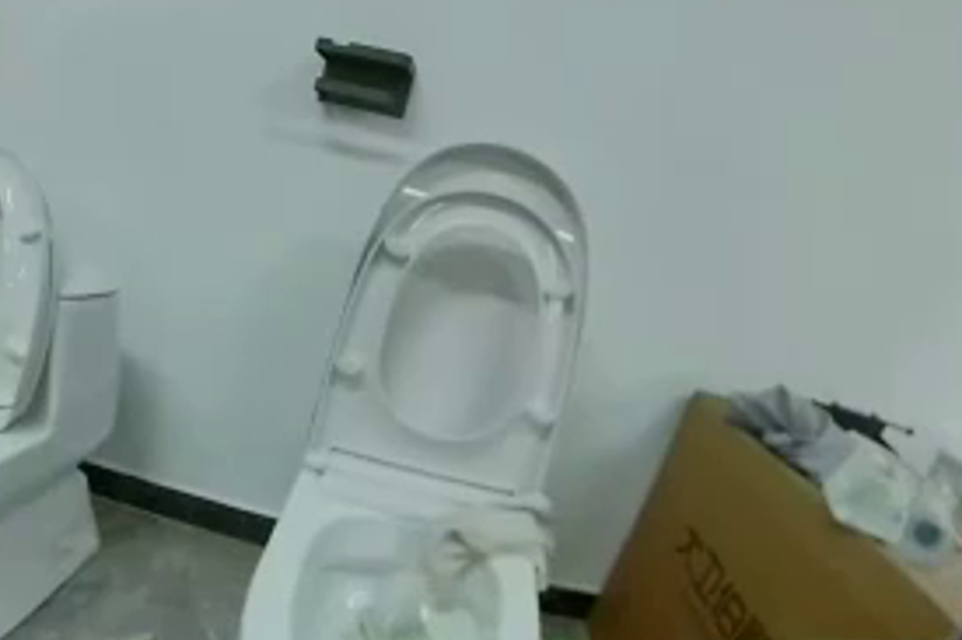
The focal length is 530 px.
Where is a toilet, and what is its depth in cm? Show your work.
Position in the image: (414, 526)
Edge pixels: (319, 404), (555, 435)
Size in pixels = √((555 - 319)² + (435 - 404)²) = 238 px
Physical size ≈ 37.0 cm
Distance = focal length · physical size / size in pixels = 530 · 37.0 / 238 = 82.4 cm
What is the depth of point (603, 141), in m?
0.91
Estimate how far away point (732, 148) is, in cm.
88.7
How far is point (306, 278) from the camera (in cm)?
103.6
